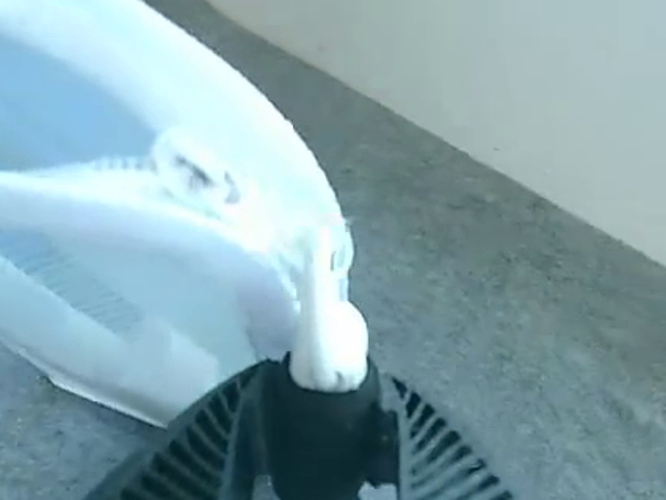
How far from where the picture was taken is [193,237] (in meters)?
0.116

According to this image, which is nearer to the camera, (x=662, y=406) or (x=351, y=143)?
(x=662, y=406)

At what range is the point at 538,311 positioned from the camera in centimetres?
37.6

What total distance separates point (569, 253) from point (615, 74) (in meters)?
0.107

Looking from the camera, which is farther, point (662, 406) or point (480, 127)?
point (480, 127)

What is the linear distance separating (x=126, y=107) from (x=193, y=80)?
13mm

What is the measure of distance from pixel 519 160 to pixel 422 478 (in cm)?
40.0

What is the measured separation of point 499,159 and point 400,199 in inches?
3.44

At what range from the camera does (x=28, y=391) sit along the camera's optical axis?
0.288 meters

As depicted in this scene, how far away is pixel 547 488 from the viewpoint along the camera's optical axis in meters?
0.289

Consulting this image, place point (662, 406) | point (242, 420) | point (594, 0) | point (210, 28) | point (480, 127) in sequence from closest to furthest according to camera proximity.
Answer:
point (242, 420) < point (662, 406) < point (594, 0) < point (480, 127) < point (210, 28)

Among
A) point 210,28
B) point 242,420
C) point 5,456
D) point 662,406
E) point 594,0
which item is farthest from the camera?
point 210,28

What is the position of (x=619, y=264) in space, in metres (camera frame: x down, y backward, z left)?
(0.009, -0.423, -0.174)

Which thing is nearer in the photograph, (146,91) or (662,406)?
(146,91)

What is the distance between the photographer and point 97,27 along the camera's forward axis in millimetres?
116

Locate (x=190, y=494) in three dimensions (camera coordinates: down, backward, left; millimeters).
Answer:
(32, -94, 19)

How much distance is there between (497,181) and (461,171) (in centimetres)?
2.5

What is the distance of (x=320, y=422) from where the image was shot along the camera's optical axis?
0.108m

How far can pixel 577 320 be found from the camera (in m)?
0.375

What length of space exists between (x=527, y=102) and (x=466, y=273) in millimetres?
129

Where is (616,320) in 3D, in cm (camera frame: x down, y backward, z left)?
(3.9, -38.0, -15.5)

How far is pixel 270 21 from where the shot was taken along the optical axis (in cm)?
57.4

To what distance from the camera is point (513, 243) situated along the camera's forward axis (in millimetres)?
422
